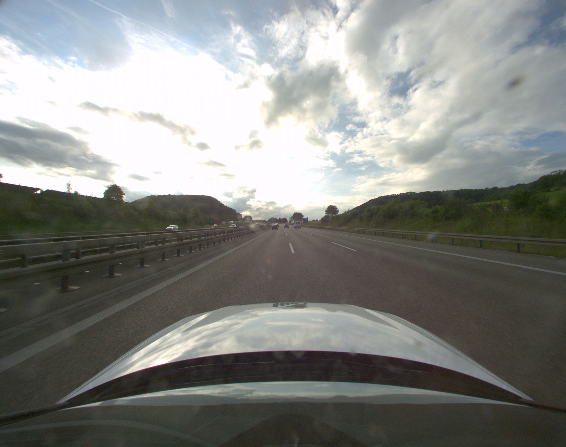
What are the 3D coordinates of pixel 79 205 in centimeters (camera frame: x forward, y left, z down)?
(3697, 3620, -282)

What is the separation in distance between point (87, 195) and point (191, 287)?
56.1 m

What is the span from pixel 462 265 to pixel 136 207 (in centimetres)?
6459

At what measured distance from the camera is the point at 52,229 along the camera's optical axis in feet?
95.0

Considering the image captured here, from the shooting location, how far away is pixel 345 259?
8756mm

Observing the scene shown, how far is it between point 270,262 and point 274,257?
1.02m

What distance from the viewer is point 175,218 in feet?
256

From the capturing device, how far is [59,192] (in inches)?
1568

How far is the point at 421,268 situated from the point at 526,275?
7.97ft

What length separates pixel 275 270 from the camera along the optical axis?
691cm

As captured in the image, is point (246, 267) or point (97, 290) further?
point (246, 267)

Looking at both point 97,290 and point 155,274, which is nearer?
point 97,290

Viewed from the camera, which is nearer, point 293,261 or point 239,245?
point 293,261

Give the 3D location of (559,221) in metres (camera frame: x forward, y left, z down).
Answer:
(13.42, -17.27, -0.05)

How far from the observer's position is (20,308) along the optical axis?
12.7ft

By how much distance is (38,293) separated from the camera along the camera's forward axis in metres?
4.60

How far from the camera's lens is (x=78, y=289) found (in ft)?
16.2

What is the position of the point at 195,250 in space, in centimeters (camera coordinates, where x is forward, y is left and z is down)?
(1224, 526, 160)

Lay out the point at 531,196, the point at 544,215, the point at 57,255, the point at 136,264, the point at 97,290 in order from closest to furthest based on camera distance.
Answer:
the point at 97,290
the point at 57,255
the point at 136,264
the point at 544,215
the point at 531,196

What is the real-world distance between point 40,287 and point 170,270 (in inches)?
114

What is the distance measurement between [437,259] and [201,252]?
11092 millimetres

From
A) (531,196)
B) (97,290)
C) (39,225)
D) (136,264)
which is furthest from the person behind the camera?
(39,225)

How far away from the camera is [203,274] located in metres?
6.54
